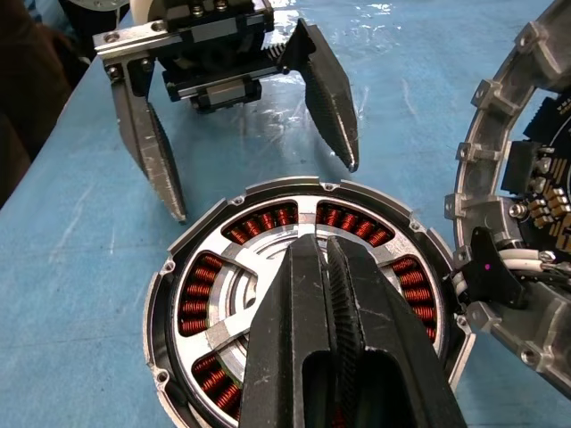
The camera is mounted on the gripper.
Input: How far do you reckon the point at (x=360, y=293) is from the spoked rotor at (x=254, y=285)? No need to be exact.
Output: 2 in.
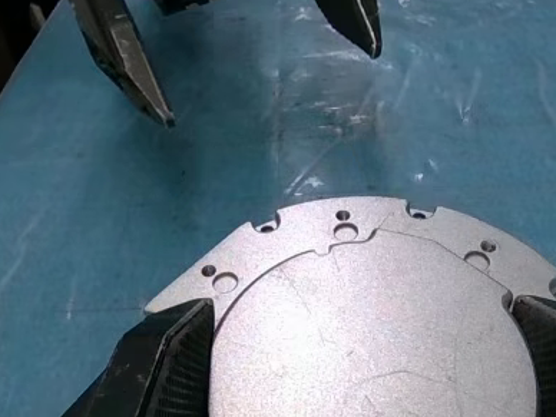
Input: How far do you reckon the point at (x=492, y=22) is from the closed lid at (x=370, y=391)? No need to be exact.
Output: 9 in.
